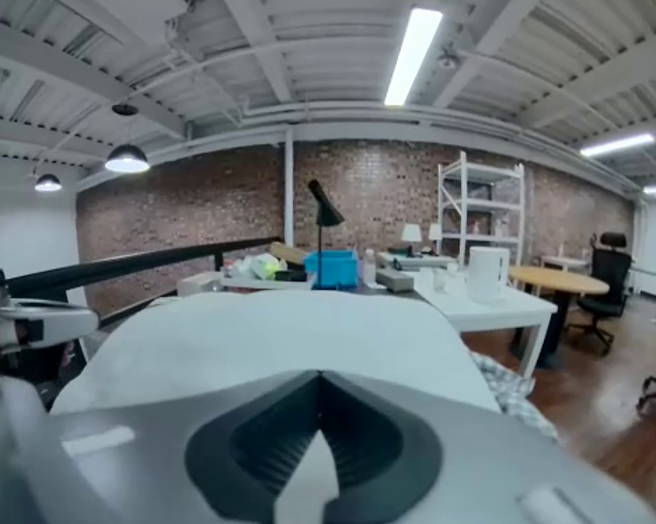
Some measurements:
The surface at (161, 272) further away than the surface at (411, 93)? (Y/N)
Y.
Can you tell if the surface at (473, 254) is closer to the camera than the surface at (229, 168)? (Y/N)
Y.
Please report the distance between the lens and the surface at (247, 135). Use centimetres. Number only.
276
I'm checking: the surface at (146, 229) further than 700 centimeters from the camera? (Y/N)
N.
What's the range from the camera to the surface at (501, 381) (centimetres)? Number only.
27
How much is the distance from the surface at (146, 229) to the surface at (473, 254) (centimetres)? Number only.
474
